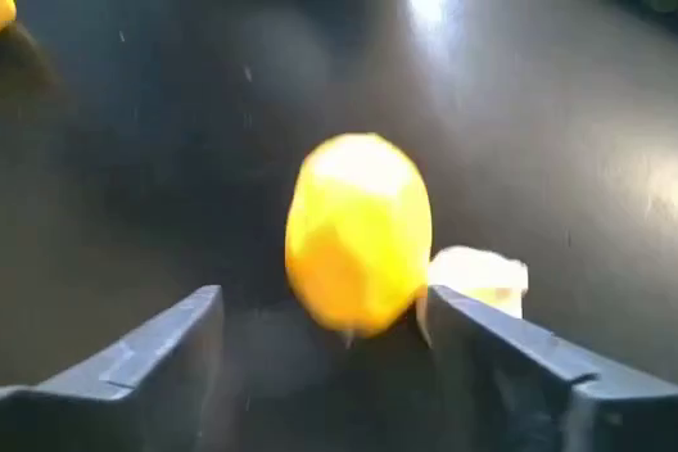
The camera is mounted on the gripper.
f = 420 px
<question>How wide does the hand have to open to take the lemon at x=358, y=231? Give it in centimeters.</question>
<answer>4.6</answer>
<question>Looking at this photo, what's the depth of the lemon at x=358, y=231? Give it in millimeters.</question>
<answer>114</answer>
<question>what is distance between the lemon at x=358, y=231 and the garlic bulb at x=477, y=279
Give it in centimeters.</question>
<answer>4.9</answer>
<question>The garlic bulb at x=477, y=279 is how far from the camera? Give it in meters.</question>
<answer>0.135</answer>
